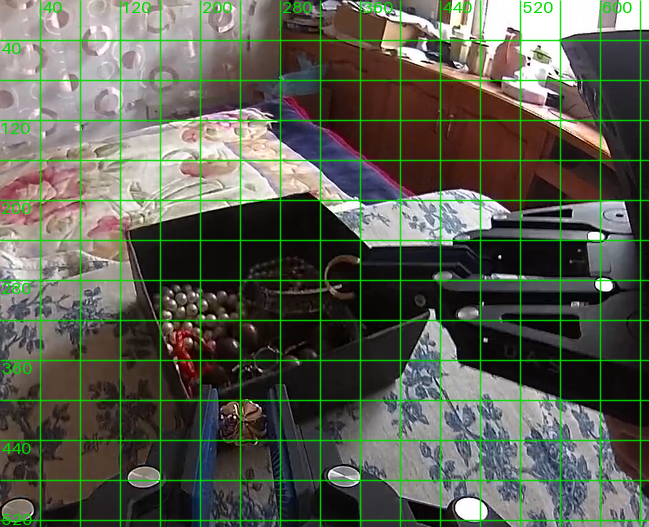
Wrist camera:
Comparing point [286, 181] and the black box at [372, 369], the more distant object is point [286, 181].
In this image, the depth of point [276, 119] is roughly 134 cm.
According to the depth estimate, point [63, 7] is 129 cm from the camera.
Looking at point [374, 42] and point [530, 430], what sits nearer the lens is point [530, 430].
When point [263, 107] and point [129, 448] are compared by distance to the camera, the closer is point [129, 448].
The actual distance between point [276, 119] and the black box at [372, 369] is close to 127 cm.
